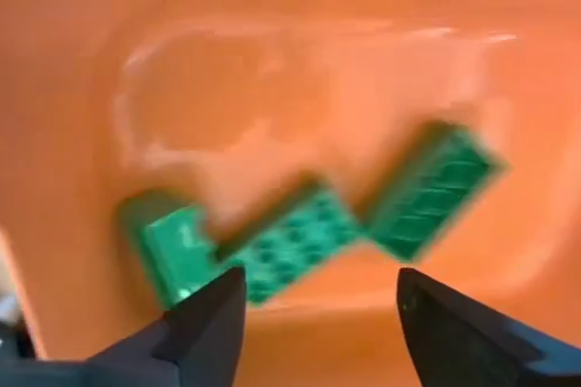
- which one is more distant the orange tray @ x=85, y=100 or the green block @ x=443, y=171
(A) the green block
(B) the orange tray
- (A) the green block
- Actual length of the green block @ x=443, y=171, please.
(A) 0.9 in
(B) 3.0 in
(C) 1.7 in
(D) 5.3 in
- (B) 3.0 in
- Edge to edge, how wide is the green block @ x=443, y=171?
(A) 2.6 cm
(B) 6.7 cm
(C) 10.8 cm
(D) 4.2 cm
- (D) 4.2 cm
